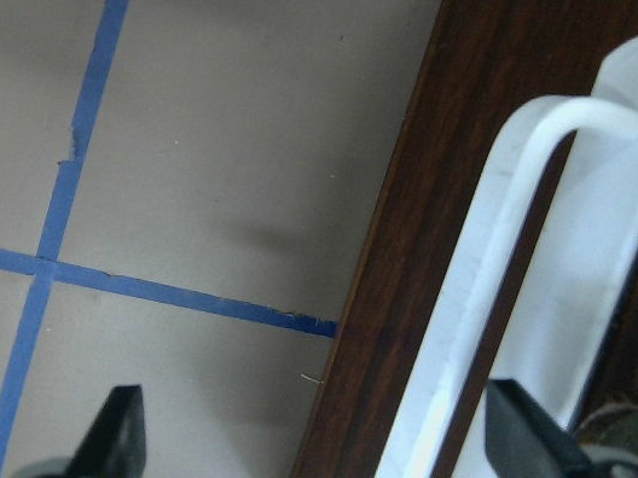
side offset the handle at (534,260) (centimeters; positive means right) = 6.3
